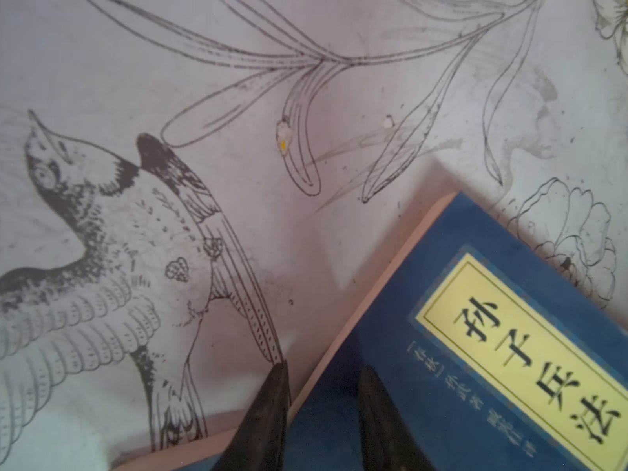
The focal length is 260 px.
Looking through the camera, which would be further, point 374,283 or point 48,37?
point 374,283

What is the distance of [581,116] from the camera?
0.128m

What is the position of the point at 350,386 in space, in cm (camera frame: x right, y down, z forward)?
(1.4, 5.2, 9.9)

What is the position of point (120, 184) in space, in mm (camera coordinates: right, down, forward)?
(-58, -14, 81)

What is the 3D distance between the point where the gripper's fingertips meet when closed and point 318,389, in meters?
0.006

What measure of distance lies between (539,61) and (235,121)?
13.7cm

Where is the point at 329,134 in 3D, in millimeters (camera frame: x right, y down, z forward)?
(6, -34, 95)

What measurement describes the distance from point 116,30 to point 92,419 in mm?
112

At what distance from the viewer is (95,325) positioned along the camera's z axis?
0.085m

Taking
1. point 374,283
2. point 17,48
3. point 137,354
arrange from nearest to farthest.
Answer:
1. point 17,48
2. point 137,354
3. point 374,283

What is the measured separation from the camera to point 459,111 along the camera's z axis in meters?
0.108

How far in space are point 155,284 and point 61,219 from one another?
30 millimetres

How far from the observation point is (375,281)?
110 millimetres

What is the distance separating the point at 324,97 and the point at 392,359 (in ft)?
0.301

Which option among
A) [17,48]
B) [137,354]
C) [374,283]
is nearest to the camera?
[17,48]

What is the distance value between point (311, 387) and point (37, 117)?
11.5cm

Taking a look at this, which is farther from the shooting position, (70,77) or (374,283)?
(374,283)

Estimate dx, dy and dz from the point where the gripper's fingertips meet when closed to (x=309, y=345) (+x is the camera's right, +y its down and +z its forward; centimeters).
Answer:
(-0.4, -0.8, 1.2)

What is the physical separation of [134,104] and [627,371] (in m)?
0.198

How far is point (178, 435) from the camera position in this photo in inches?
3.88

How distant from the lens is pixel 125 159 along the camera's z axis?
8.0 centimetres

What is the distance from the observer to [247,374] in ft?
0.334

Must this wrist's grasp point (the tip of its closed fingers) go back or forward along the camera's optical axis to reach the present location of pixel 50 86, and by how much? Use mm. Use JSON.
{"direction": "back", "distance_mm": 22}

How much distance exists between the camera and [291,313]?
0.102 m

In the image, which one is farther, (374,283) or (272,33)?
(374,283)

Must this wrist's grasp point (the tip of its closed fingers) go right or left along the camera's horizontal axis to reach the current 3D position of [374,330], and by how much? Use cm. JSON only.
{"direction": "right", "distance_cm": 2.0}

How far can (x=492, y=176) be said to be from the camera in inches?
4.67
